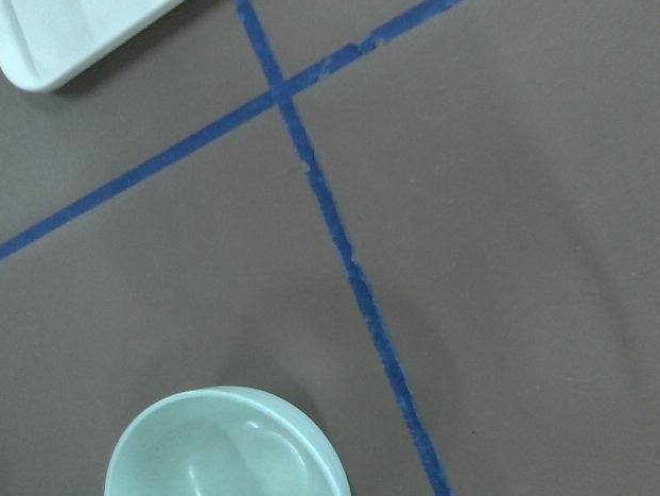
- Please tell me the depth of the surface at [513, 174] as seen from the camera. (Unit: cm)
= 24.8
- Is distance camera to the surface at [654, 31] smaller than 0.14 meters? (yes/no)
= no
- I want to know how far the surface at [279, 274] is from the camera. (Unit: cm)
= 28.7
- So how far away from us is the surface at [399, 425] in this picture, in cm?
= 27.0
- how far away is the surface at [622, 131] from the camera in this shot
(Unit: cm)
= 23.3
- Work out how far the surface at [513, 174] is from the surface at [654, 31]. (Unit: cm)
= 9.0
